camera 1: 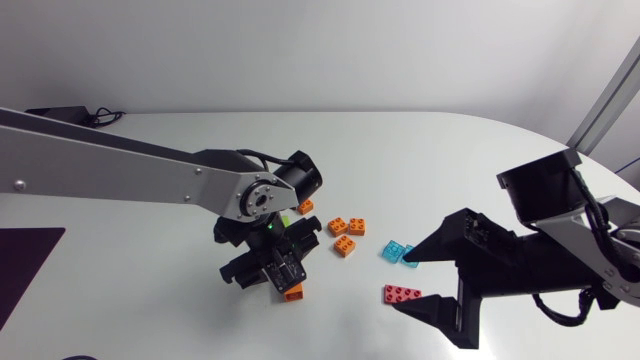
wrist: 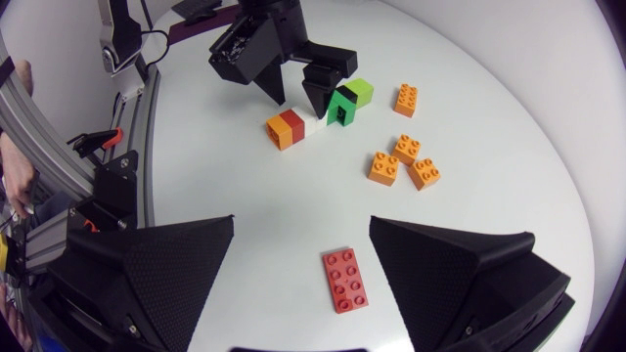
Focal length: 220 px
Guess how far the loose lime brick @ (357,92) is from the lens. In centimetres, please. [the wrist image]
30.9 cm

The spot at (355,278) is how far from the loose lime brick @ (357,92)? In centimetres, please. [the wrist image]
24.7 cm

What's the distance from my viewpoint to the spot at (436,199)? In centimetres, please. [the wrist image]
24.9 cm

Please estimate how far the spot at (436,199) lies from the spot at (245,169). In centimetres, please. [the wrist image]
24.8 cm

